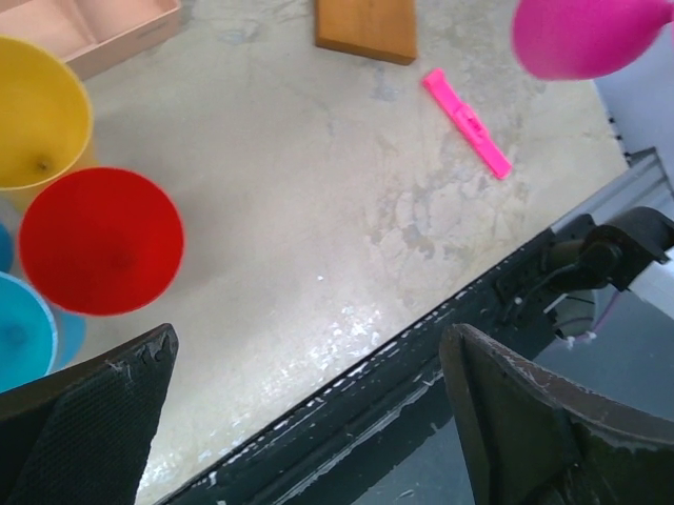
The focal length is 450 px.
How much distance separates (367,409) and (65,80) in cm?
38.4

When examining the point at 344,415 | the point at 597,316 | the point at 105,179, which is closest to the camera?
the point at 105,179

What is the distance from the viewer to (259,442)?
424 mm

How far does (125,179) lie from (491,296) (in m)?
0.432

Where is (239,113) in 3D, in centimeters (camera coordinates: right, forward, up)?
(-9.8, 45.6, 14.0)

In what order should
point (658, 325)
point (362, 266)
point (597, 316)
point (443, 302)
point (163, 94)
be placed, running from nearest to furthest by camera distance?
1. point (163, 94)
2. point (362, 266)
3. point (443, 302)
4. point (597, 316)
5. point (658, 325)

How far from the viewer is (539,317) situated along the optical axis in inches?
22.23

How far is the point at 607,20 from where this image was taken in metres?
0.284

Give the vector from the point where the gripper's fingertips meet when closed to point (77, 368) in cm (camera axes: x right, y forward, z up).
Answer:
(-5.3, -4.5, 0.0)

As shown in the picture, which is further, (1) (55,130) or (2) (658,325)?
(2) (658,325)

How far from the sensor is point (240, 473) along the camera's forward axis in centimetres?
41.4

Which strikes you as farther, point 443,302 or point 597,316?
point 597,316

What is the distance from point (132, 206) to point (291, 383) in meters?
0.238

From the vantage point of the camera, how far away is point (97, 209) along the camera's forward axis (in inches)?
11.45

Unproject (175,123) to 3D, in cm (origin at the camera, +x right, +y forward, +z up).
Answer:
(-15.3, 43.0, 12.2)

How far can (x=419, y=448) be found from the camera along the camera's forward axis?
482mm

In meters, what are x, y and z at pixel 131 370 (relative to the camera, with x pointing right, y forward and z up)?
(-0.053, 0.116, -0.030)

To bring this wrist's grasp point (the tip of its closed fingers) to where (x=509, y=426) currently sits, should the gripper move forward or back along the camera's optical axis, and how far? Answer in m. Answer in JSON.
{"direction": "back", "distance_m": 0.043}

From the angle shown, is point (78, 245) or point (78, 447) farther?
point (78, 245)

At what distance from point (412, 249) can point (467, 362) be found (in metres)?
0.389

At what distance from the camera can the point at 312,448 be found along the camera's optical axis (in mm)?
442

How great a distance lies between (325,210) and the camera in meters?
0.480

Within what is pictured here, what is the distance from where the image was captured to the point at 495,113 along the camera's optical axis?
0.588 metres

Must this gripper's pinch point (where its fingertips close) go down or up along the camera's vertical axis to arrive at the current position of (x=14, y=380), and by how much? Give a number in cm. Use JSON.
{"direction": "down", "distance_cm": 5.7}

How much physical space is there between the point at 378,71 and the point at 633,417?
507 millimetres

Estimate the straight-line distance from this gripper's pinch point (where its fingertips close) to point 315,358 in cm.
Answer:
32.1

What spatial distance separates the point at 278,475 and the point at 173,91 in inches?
14.93
